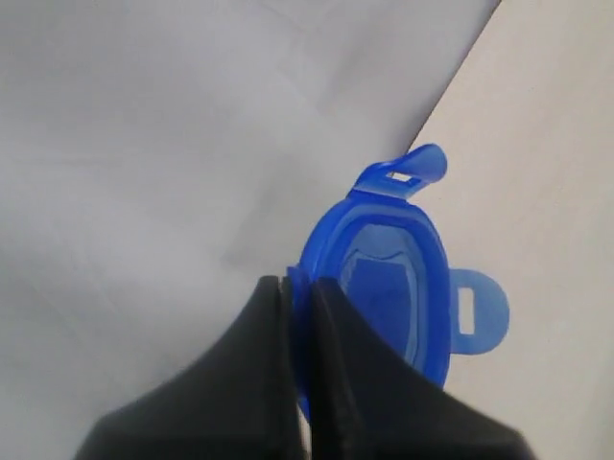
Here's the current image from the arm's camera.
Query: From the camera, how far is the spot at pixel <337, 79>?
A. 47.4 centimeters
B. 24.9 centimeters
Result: A. 47.4 centimeters
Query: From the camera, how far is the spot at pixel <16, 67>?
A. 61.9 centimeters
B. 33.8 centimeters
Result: B. 33.8 centimeters
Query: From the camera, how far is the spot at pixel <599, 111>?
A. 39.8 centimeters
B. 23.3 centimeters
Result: A. 39.8 centimeters
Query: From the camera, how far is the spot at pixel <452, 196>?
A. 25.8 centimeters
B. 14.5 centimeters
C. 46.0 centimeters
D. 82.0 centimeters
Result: C. 46.0 centimeters
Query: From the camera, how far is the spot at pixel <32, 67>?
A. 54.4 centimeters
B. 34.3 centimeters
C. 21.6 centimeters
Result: B. 34.3 centimeters
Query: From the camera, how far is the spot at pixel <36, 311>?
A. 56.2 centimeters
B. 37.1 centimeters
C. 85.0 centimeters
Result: B. 37.1 centimeters
